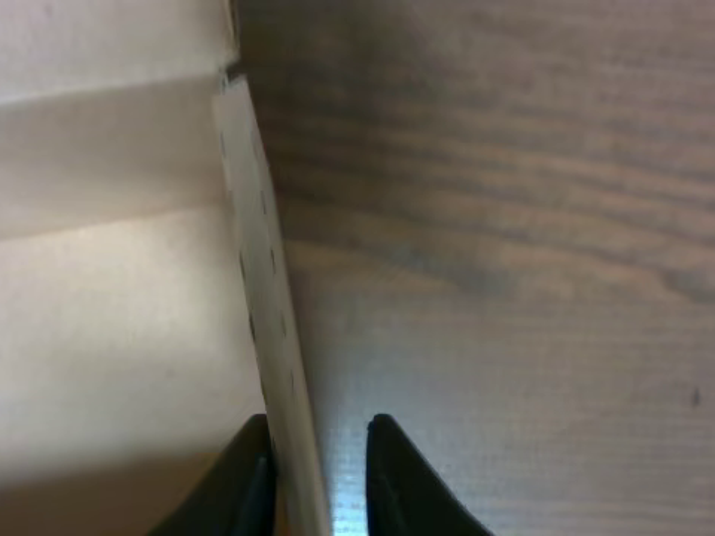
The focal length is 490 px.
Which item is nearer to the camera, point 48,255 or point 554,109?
point 48,255

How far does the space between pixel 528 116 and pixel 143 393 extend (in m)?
0.17

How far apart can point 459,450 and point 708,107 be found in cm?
16.4

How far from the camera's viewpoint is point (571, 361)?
0.19 metres

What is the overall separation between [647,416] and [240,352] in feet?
0.51

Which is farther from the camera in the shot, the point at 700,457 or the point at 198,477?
the point at 700,457

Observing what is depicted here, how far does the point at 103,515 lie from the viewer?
162 millimetres

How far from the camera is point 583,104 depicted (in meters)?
0.19

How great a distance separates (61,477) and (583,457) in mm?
191

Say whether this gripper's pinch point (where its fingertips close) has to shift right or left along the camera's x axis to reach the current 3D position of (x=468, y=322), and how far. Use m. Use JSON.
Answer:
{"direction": "right", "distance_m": 0.050}

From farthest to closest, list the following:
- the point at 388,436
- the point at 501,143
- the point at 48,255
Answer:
the point at 501,143 → the point at 48,255 → the point at 388,436

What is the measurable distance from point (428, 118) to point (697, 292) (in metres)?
0.12

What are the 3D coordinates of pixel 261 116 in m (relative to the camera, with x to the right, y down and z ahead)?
(-0.036, -0.056, 0.177)

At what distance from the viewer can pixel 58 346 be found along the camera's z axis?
16.0 cm

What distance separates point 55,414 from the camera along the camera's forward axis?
0.16 metres

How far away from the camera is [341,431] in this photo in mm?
178

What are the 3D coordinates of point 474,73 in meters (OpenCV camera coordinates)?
(0.044, -0.074, 0.188)

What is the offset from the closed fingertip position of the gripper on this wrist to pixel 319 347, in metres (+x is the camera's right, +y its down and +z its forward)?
(-0.005, -0.005, 0.083)

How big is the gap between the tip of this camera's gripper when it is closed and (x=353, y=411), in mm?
86

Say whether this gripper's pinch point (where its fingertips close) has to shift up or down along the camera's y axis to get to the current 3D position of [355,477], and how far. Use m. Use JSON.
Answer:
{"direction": "down", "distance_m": 0.043}

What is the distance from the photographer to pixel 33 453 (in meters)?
0.16

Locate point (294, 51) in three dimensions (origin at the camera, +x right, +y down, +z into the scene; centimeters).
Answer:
(-2.4, -8.1, 17.9)

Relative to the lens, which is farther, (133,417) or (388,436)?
(133,417)

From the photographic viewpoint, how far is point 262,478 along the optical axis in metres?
0.08

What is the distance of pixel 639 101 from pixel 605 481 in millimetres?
146

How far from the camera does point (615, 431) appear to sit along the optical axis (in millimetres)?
191

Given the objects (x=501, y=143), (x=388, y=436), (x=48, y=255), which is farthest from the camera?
(x=501, y=143)
